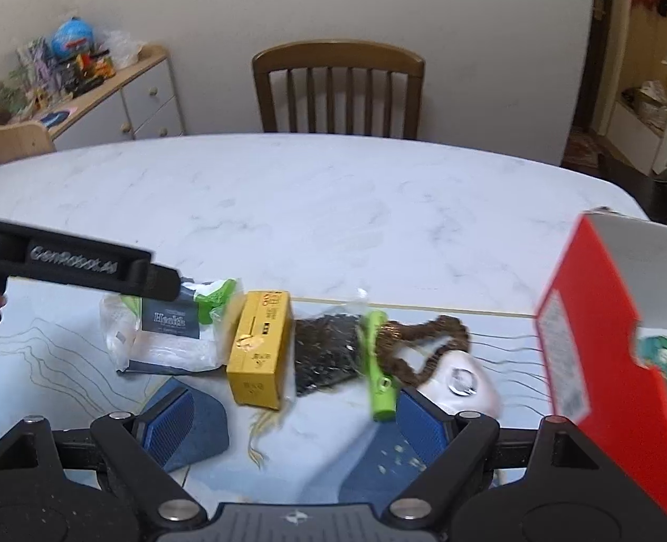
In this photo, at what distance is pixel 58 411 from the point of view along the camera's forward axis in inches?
9.07

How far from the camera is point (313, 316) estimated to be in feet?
0.950

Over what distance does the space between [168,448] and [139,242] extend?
0.328m

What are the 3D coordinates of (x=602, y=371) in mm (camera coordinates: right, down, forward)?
(157, 54, 183)

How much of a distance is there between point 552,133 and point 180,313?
130.2 centimetres

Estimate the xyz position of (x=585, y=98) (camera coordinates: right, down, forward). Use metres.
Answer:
(1.924, -1.318, 2.329)

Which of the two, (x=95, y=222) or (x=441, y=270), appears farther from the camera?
(x=95, y=222)

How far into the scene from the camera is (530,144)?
115.5cm

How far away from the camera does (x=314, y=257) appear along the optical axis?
13.82 inches

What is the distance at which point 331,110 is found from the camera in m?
1.053

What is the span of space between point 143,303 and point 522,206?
0.399 metres

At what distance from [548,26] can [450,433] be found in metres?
1.257

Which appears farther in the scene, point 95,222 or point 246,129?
point 246,129

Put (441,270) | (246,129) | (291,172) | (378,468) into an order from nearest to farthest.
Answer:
1. (378,468)
2. (441,270)
3. (291,172)
4. (246,129)

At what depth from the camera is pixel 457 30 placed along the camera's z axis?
3.079ft

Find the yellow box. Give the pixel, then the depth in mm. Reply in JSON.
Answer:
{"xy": [259, 348], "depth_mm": 240}

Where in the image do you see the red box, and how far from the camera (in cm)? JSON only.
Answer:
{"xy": [611, 369], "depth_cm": 17.5}

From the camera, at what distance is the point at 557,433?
0.078 meters

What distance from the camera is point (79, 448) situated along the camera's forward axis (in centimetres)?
7.0
